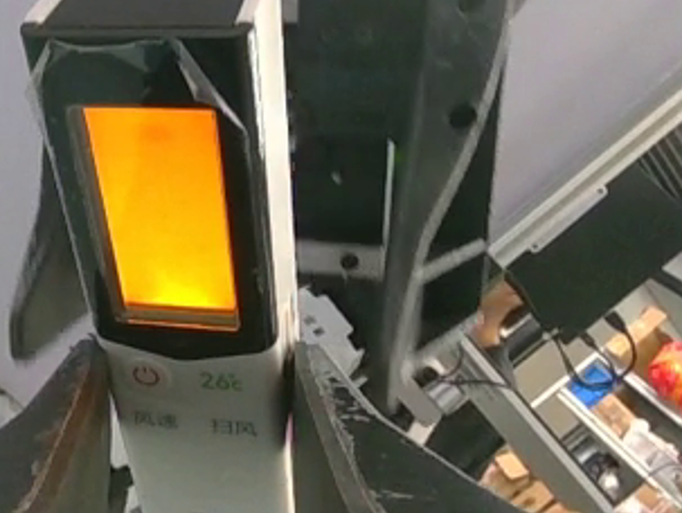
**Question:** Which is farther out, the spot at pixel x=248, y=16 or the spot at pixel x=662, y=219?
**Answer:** the spot at pixel x=662, y=219

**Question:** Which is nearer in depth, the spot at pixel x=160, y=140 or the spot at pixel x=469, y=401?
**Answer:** The spot at pixel x=160, y=140 is closer to the camera.

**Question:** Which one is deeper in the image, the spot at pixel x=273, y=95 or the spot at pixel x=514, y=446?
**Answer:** Farther: the spot at pixel x=514, y=446

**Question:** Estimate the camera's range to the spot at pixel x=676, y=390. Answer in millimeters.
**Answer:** It's 4433 mm away.

